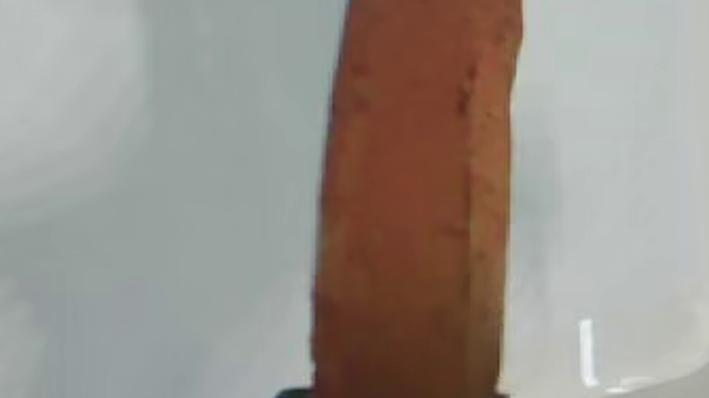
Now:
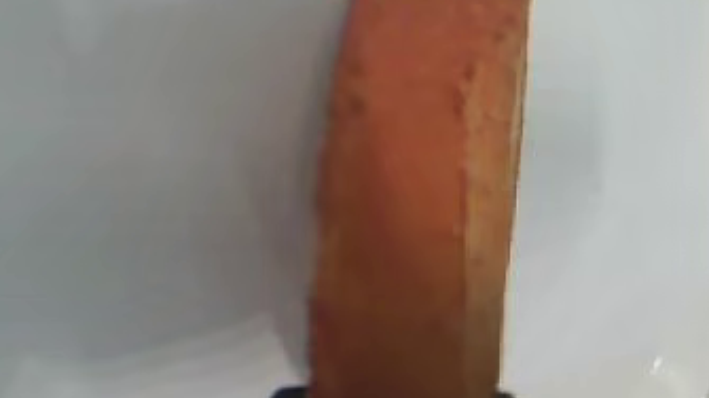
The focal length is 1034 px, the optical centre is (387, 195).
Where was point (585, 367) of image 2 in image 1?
[628, 290]
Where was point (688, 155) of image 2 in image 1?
[701, 132]
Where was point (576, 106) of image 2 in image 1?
[615, 88]
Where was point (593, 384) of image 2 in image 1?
[635, 305]
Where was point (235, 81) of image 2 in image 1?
hidden
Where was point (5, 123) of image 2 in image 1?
[246, 65]
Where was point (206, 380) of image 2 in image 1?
hidden
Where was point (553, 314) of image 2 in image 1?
[602, 243]
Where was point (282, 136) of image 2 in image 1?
hidden
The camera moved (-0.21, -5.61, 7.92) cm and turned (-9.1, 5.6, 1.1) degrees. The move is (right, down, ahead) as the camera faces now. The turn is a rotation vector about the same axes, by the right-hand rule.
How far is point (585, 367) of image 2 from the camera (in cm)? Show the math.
Match in image 1: (628, 290)
Lens distortion: small
Without the rotation = (628, 290) rotated by (9.1, -5.6, -1.1) degrees = (523, 121)
Disparity in y = 121 − 367 = -246 px
Pixels from centre = 121 − 195 = -74 px
Depth = (focal length × move down − pixels from centre × move ahead) ÷ disparity = (1034 × (-5.61) − (-74) × 7.92) ÷ (-246) = (-5800.74 − (-586.08)) ÷ (-246) = -5214.66 ÷ (-246) = 21.2 cm
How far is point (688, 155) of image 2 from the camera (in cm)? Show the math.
Match in image 1: (701, 132)
Lens distortion: small
Without the rotation = (701, 132) rotated by (9.1, -5.6, -1.1) degrees = (596, -37)
Disparity in y = -37 − 155 = -192 px
Pixels from centre = -37 − 195 = -232 px
Depth = (focal length × move down − pixels from centre × move ahead) ÷ disparity = (1034 × (-5.61) − (-232) × 7.92) ÷ (-192) = (-5800.74 − (-1837.44)) ÷ (-192) = -3963.3 ÷ (-192) = 20.6 cm
